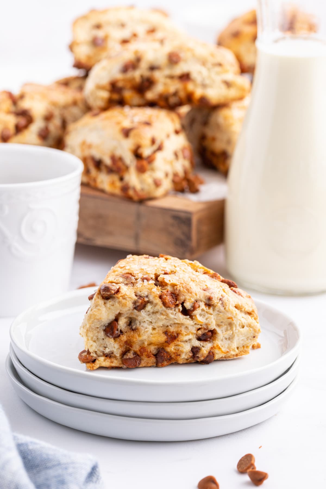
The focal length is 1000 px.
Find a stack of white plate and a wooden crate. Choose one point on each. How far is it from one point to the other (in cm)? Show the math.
Stack of white plate: at (148, 388), depth ≈ 52.5 cm
Wooden crate: at (150, 223), depth ≈ 79.5 cm
Offset across the image ≈ 9.2 cm
Depth offset = 79.5 - 52.5 = 27.0 cm
Total distance = √(offset across the image² + depth offset²) = √(9.2² + 27.0²) = 28.5 cm
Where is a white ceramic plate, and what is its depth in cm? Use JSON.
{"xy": [144, 424], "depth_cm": 52.9}
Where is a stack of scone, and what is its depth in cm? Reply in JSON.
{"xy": [145, 98], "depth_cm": 82.6}
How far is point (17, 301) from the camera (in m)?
0.70
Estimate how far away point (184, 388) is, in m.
0.53
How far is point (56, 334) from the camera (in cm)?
61.1
